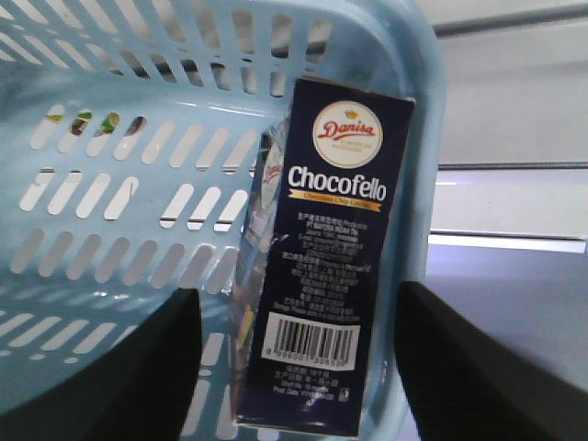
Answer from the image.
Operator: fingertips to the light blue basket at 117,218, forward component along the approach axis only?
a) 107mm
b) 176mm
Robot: b) 176mm
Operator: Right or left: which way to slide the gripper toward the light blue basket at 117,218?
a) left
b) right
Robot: a) left
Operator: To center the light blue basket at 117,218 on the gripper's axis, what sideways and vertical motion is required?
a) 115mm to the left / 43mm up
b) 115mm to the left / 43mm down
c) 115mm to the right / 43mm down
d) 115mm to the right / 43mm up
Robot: b) 115mm to the left / 43mm down
